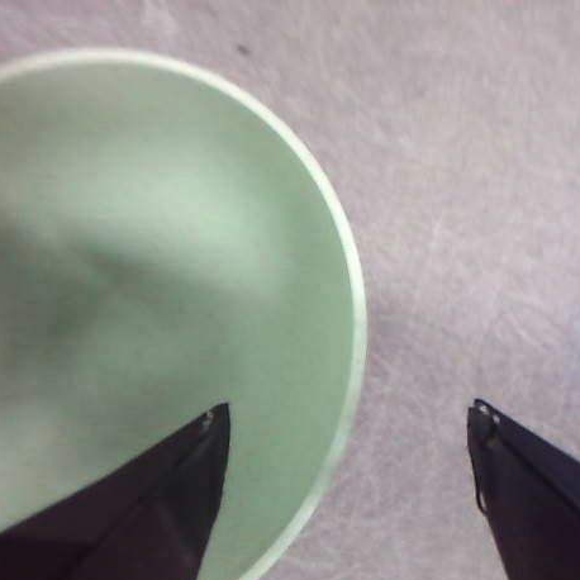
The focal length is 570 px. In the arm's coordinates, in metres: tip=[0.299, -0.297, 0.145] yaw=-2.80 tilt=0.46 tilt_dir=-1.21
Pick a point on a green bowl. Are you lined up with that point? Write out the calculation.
Green bowl: at (198, 208)
Going straight down, the gripper lands at: (356, 419)
Error right in the image ≈ -0.061 m
Error up in the image ≈ 0.078 m
Image right, in the arm's axes = (cos(yaw), sin(yaw)) = (cos(-2.80), sin(-2.80)) = (-0.942, -0.335)
Image up, in the arm's axes = (-sin(yaw), cos(yaw)) = (0.335, -0.942)
Move = error right × image right + error up × image up = -0.061 × (-0.942, -0.335) + 0.078 × (0.335, -0.942) = (0.084, -0.053) m
Goal = tip + move = (0.299, -0.297) + (0.084, -0.053) = (0.383, -0.350) m
Length of the move = √(0.084² + (-0.053)²) = 0.099 m
Lined up (within 0.02 m)? 0.099 ≥ 0.02, so no
